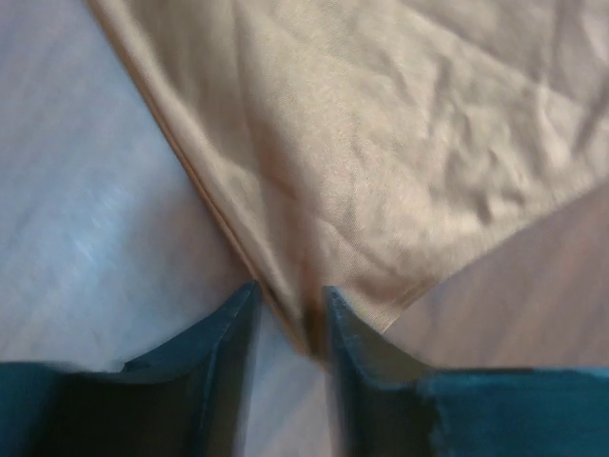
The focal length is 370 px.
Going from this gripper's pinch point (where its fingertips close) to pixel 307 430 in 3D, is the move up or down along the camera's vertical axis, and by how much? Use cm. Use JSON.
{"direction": "down", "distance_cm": 7.8}

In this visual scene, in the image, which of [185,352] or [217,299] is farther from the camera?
[217,299]

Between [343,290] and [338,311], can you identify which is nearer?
[338,311]

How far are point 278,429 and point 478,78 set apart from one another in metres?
0.200

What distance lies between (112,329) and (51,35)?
0.377ft

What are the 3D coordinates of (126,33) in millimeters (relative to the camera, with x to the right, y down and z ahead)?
(-69, -74, 137)

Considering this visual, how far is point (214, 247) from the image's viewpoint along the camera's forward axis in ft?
0.528

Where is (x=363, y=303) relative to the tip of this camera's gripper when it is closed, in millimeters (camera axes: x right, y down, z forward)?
(32, 9, 23)

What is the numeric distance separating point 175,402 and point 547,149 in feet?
0.705

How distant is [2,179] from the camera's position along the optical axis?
0.136m

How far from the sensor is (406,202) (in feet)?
0.557

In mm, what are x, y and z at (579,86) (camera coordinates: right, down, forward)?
(143, -78, 196)

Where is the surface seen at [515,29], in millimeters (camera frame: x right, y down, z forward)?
(100, -99, 179)

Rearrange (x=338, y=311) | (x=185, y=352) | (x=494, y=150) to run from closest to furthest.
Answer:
(x=185, y=352) → (x=338, y=311) → (x=494, y=150)

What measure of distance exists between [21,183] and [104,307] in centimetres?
5.7

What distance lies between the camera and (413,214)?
0.172m

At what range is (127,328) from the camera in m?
0.157

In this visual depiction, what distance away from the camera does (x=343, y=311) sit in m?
0.118

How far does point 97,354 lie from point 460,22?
0.722 feet

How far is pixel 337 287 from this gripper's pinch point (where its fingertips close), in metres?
0.026

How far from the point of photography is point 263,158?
0.482ft

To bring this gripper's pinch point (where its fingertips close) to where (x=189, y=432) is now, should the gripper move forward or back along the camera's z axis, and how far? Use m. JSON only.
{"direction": "back", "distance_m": 0.075}

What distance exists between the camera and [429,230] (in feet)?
0.583

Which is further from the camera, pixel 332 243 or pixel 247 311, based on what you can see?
pixel 332 243

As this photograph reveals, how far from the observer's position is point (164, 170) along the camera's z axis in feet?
0.493

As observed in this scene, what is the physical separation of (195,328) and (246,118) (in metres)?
0.082

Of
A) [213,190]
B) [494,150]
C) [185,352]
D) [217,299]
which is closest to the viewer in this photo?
[185,352]
